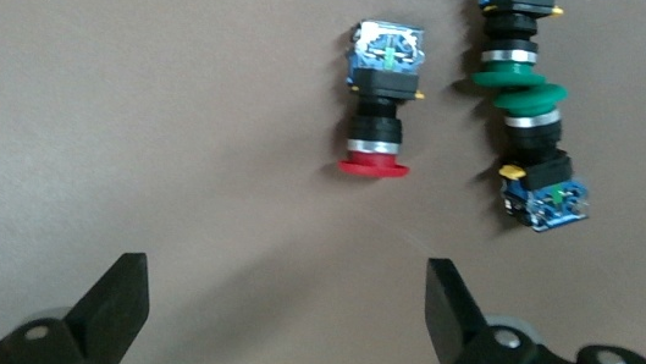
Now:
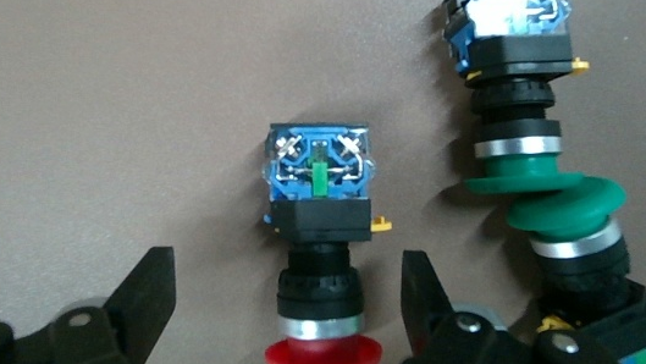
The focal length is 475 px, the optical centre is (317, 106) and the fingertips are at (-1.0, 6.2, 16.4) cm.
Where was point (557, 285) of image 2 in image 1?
[516, 144]
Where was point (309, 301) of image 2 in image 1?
[373, 129]
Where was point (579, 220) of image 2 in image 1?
[537, 104]
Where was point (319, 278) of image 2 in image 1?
[381, 118]
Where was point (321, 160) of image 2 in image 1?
[391, 46]
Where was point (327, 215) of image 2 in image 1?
[392, 80]
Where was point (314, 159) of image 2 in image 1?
[387, 45]
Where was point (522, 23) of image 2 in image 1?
out of view
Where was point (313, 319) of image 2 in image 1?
[373, 140]
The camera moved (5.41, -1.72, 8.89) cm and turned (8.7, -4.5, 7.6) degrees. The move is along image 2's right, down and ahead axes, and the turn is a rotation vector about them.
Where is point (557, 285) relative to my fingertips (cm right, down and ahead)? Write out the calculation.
Match in image 1: (516, 144)
Lens distortion: small
Corrected for the turn = (516, 144) rotated by (-8.7, 4.5, -7.6) degrees = (574, 190)
Shift in y = 190 - 285 = -95 px
Pixels from centre = 190 - 106 = 84 px
Depth = (focal length · move down - pixels from centre · move ahead) / shift = (475 · (-1.72) - 84 · 8.89) / (-95) = (-817 - 746.76) / (-95) = -1563.76 / (-95) = 16.5 cm
Right of the camera = (x - centre x) · depth / focal length = (557 - 317) · 16.5 / 475 = 8.3 cm
Down from the camera = (y - centre y) · depth / focal length = (285 - 106) · 16.5 / 475 = 6.2 cm
From the fingertips = (right, down, depth) - fingertips = (8.3, 6.2, 16.5) - (-1.0, 6.2, 16.4) = (9.3, 0.0, 0.1) cm
Between the fingers? no
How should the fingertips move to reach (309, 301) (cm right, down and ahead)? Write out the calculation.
Match in image 1: (373, 129)
Lens distortion: small
Corrected for the turn = (373, 129) rotated by (-8.7, 4.5, -7.6) degrees = (420, 193)
Shift in x = 420 - 309 = 111 px
Pixels from centre = 420 - 317 = 103 px
Depth = (focal length · move right - pixels from centre · move ahead) / shift = (475 · 5.41 - 103 · 8.89) / 111 = (2569.75 - 915.67) / 111 = 1654.08 / 111 = 14.9 cm
Right of the camera = (x - centre x) · depth / focal length = (309 - 317) · 14.9 / 475 = -0.3 cm
Down from the camera = (y - centre y) · depth / focal length = (301 - 106) · 14.9 / 475 = 6.1 cm
From the fingertips = (right, down, depth) - fingertips = (-0.3, 6.1, 14.9) - (-1.0, 6.2, 16.4) = (0.7, -0.1, -1.5) cm
Between the fingers? yes
